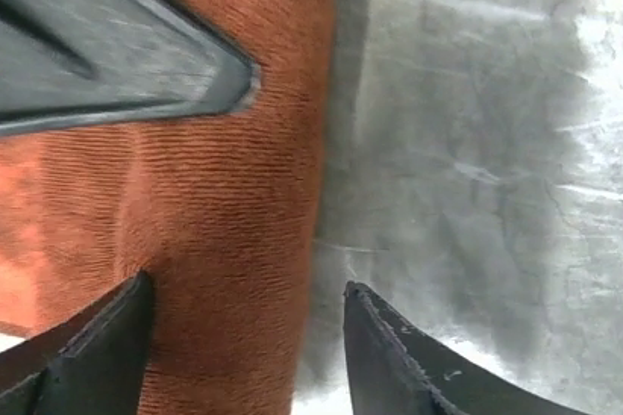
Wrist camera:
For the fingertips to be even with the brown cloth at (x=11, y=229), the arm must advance 2.1 in.
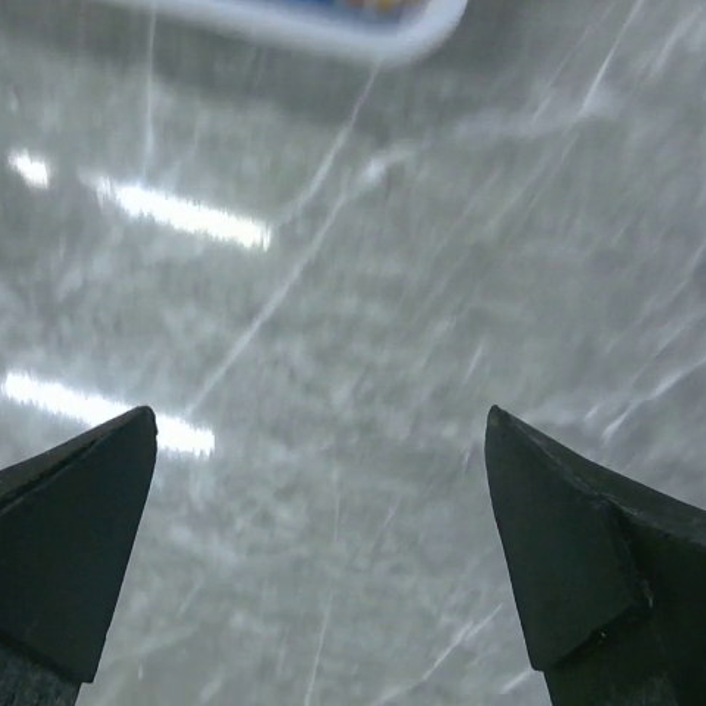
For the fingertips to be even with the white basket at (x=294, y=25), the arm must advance 7.5 in.
